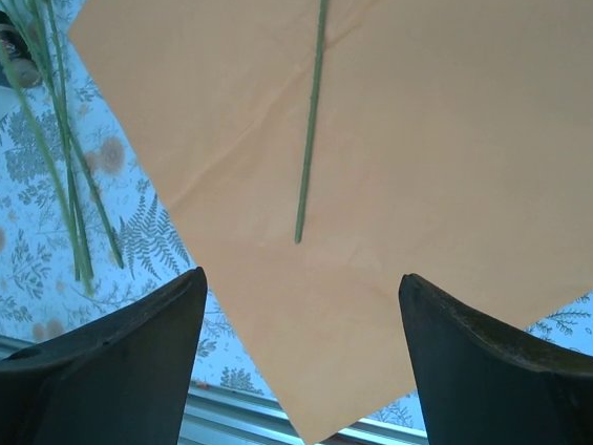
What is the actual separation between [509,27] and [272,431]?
0.41 metres

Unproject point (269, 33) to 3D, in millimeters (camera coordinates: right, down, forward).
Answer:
(-25, -177, 387)

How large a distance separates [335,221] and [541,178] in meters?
0.16

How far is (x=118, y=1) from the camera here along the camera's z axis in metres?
0.48

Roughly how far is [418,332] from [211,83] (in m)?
0.36

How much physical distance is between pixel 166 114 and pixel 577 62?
378 mm

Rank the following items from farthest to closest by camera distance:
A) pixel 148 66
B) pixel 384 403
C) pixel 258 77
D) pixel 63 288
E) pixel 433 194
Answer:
1. pixel 63 288
2. pixel 148 66
3. pixel 258 77
4. pixel 384 403
5. pixel 433 194

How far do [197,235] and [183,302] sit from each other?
12.75 inches

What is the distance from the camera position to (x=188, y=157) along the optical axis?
44.1 cm

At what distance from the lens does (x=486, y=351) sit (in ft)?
0.26

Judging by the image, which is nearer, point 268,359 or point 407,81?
point 407,81

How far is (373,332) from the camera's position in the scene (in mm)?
353

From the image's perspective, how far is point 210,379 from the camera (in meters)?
0.44

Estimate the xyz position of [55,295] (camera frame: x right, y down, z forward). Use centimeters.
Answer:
(-33.1, 10.0, 56.8)

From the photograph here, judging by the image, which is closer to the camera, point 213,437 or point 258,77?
point 258,77

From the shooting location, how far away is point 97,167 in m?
0.51

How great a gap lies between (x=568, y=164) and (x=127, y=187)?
440 mm

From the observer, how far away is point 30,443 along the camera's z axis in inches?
2.39

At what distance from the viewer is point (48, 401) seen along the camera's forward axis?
0.06m

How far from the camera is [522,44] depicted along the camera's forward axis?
0.954 feet

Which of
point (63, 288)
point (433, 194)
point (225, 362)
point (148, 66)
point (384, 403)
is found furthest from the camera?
point (63, 288)

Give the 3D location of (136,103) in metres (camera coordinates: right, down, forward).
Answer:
(-0.181, -0.135, 0.473)
